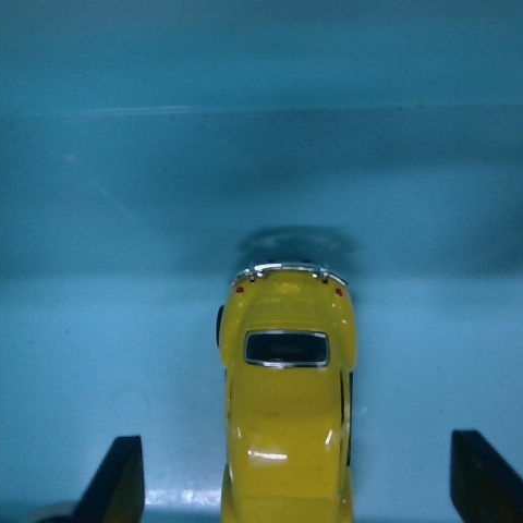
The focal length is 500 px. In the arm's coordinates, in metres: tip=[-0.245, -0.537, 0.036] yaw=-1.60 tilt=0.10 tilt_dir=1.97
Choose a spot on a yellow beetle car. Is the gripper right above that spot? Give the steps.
Yellow beetle car: at (289, 414)
Spot straight below the gripper: (294, 446)
Gap right in the image ≈ -0.001 m
Gap up in the image ≈ 0.010 m
Image right, in the arm's axes = (cos(yaw), sin(yaw)) = (cos(-1.60), sin(-1.60)) = (-0.029, -1.000)
Image up, in the arm's axes = (-sin(yaw), cos(yaw)) = (1.000, -0.029)
Move = gap right × image right + gap up × image up = -0.001 × (-0.029, -1.000) + 0.010 × (1.000, -0.029) = (0.010, 0.001) m
Target = tip + move = (-0.245, -0.537) + (0.010, 0.001) = (-0.235, -0.536) m
Distance to move = √(0.010² + 0.001²) = 0.010 m
Lined up (within 0.02 m)? 0.010 < 0.02, so yes
